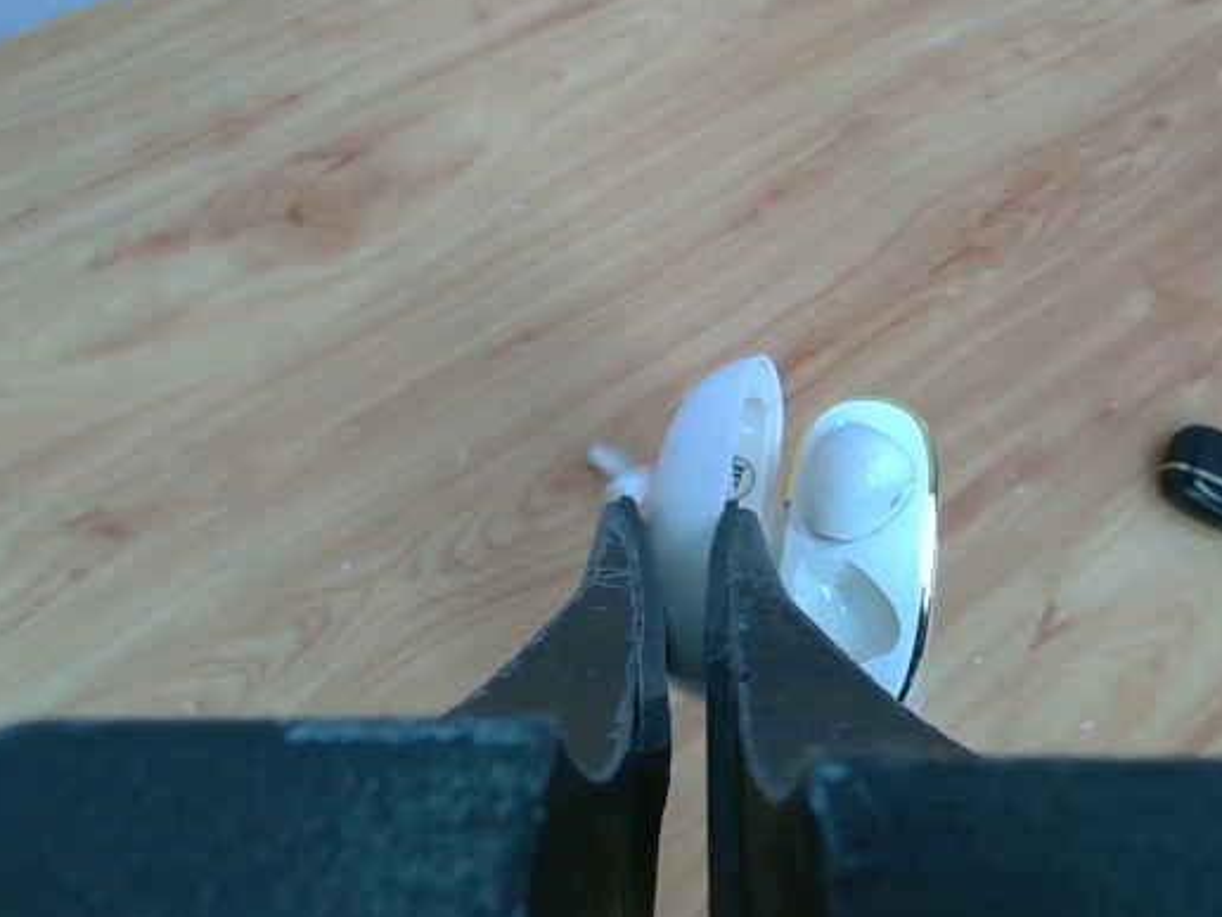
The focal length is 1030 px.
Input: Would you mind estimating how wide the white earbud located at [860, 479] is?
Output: 1.9 centimetres
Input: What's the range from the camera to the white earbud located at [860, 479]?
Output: 15.2 centimetres
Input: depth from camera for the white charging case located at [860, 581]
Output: 14.7 centimetres
